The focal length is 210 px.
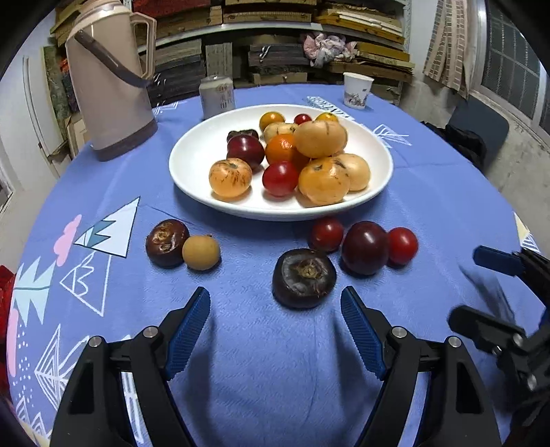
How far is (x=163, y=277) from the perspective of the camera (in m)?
0.15

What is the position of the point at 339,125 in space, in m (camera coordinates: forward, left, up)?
(0.160, -0.055, 0.094)

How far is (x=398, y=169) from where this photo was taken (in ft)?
0.82

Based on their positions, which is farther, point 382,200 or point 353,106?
point 353,106

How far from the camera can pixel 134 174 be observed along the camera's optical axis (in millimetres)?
254

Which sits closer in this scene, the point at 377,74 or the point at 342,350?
the point at 342,350

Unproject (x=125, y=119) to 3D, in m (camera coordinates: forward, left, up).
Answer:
(0.277, 0.281, 0.214)

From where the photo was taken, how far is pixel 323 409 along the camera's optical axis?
94 mm

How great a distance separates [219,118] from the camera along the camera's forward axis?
0.909 ft

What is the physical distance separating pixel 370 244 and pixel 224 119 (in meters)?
0.27

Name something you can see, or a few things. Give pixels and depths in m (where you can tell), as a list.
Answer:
- dark plum (365, 248): 0.137 m
- large dark water chestnut (304, 277)
- white plate (193, 151): 0.237 m
- paper cup (357, 89): 0.375 m
- beige thermos jug (110, 86)
- smaller chestnut (166, 242): 0.152 m

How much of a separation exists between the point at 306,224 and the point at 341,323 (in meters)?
0.09

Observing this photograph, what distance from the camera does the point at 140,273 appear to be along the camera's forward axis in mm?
155

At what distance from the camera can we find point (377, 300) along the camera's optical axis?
14.0cm

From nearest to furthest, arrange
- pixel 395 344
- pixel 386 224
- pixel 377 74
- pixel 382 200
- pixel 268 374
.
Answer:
pixel 395 344, pixel 268 374, pixel 386 224, pixel 382 200, pixel 377 74

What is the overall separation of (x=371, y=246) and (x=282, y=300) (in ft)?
0.23

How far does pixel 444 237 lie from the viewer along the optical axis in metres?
0.17

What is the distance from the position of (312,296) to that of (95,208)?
29.4 centimetres
